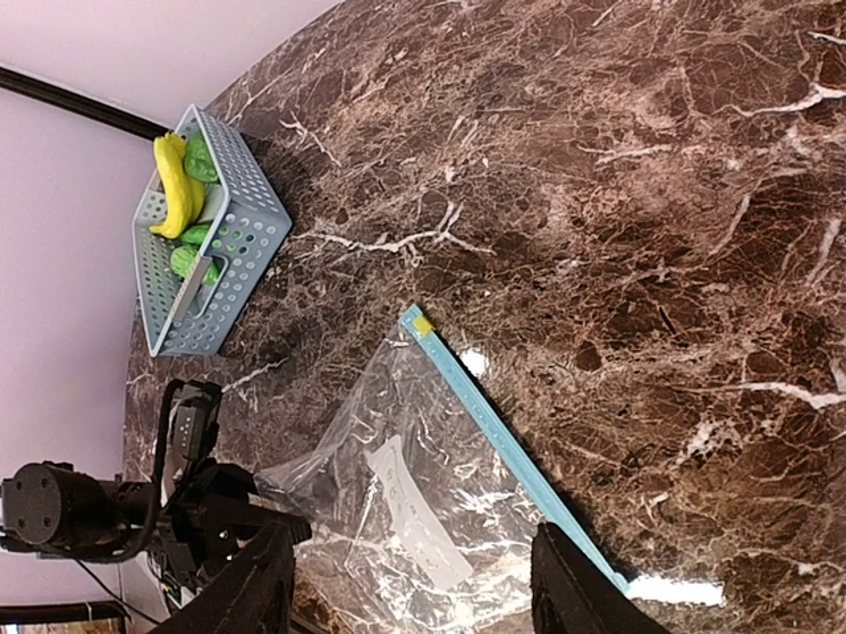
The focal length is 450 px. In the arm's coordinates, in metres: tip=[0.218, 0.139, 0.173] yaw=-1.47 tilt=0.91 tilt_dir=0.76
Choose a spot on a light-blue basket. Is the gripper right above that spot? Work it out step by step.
Light-blue basket: at (189, 316)
Spot straight below the gripper: (602, 467)
Offset right in the picture ~ -0.375 m
Offset up in the picture ~ 0.128 m
Picture right, in the arm's axes = (cos(yaw), sin(yaw)) = (cos(-1.47), sin(-1.47)) = (0.101, -0.995)
Picture up, in the arm's axes = (-sin(yaw), cos(yaw)) = (0.995, 0.101)
Move = offset right * picture right + offset up * picture up = -0.375 * (0.101, -0.995) + 0.128 * (0.995, 0.101) = (0.089, 0.386) m
Target = tip + move = (0.218, 0.139) + (0.089, 0.386) = (0.307, 0.525) m
Distance to move = sqrt(0.089**2 + 0.386**2) = 0.396 m
Lined up (within 0.02 m)? 0.396 >= 0.02, so no
